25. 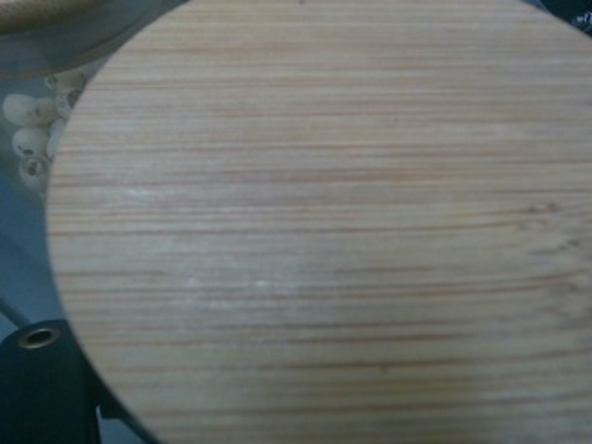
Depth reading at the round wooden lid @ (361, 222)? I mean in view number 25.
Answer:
5.4 centimeters.
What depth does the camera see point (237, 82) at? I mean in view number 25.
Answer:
6.1 centimeters.
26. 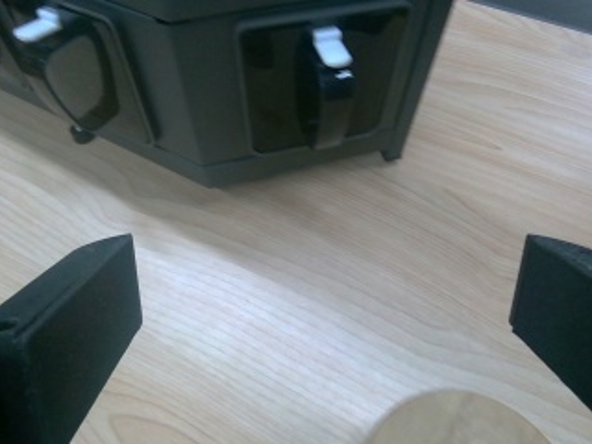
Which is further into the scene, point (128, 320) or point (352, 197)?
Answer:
Point (352, 197).
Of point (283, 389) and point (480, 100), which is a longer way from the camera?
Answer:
Point (480, 100).
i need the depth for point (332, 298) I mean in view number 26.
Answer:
22.2 centimeters.
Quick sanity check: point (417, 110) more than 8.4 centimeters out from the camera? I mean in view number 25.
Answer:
Nope.
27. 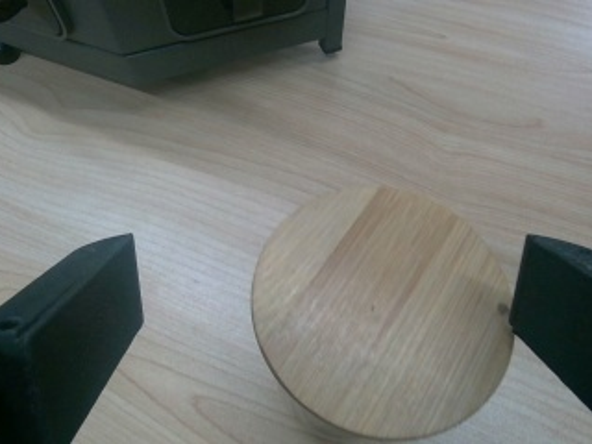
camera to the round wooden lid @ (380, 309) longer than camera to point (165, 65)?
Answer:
Nope.
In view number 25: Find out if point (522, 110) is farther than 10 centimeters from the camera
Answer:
Nope.
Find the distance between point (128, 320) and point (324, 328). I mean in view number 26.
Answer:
14.1 centimeters.
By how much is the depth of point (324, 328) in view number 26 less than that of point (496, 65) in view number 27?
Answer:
3.7 centimeters.
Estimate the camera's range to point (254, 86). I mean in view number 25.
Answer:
6.1 centimeters.
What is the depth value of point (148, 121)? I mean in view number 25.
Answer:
5.7 centimeters.
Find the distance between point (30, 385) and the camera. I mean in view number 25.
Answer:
6.3 centimeters.
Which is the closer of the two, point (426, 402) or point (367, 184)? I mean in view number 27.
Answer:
Point (426, 402).
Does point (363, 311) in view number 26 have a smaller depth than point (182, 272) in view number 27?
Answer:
Nope.
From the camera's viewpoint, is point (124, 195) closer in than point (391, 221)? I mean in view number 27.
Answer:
Nope.
